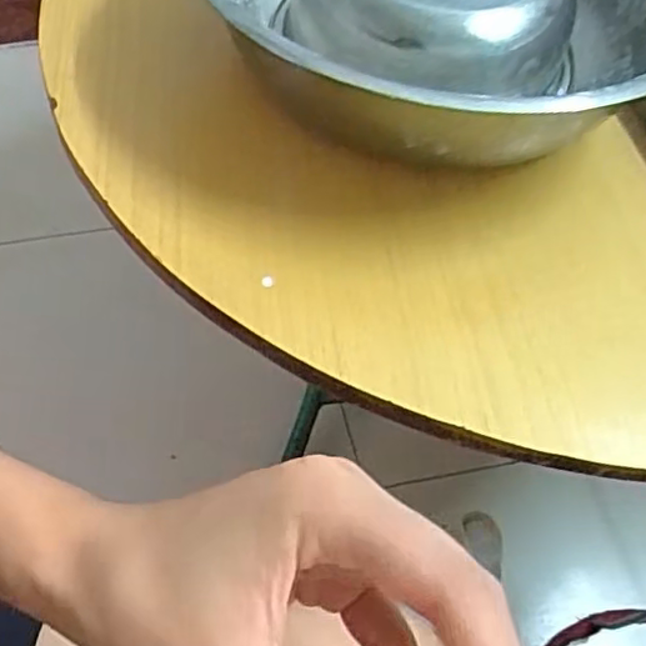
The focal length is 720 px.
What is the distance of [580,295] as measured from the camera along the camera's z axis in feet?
1.55

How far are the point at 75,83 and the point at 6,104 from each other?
84.3 centimetres

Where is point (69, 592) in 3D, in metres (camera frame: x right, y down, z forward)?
(-0.075, 0.079, 0.209)

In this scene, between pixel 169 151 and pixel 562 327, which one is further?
pixel 169 151

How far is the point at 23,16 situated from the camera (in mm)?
1222

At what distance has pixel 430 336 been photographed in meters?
0.44

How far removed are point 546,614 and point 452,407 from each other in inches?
23.46

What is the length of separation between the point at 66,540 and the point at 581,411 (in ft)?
1.02

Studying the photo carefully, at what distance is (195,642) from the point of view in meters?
0.19

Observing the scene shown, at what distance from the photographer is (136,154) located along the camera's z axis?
51.0 centimetres

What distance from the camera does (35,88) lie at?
4.090ft

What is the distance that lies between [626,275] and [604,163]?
0.284ft

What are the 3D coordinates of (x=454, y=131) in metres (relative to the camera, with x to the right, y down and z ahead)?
(0.076, -0.114, 0.430)

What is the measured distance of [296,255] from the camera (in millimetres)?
468

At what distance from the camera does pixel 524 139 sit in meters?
0.45

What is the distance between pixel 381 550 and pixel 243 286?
286 millimetres

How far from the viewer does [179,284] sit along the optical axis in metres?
0.46

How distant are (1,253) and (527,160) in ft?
2.79

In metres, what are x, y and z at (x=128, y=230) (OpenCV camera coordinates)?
(-0.132, -0.062, 0.471)
